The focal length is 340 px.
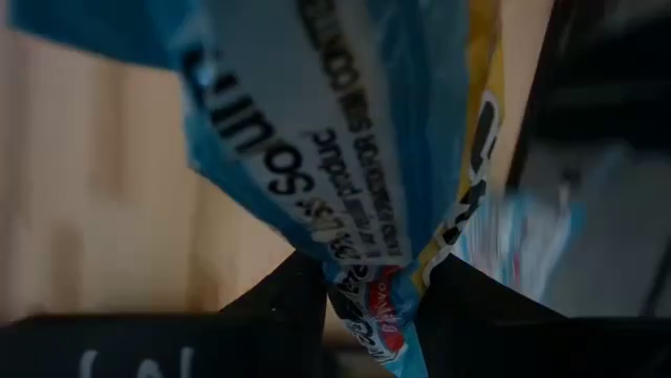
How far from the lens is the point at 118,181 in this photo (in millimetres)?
296

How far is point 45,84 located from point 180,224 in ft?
0.503

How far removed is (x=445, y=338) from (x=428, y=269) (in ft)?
0.050

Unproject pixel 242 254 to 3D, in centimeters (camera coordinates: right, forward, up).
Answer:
(-9.4, 33.7, -6.2)

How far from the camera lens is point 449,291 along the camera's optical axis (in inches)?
2.83

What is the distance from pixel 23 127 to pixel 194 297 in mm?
201

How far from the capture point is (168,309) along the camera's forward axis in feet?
1.066

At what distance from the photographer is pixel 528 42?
1.257 feet

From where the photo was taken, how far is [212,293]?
13.17 inches

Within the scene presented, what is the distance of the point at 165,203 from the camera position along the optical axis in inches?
12.19

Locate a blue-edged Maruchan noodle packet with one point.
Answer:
(325, 137)

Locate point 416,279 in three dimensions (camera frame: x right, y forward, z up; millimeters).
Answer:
(19, 80, -21)

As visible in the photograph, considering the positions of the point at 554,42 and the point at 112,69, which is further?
the point at 554,42

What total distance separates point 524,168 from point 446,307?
1.295 ft

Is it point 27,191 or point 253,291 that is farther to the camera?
point 27,191

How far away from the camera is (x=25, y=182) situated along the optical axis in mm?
278

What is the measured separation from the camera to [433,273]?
0.079 m
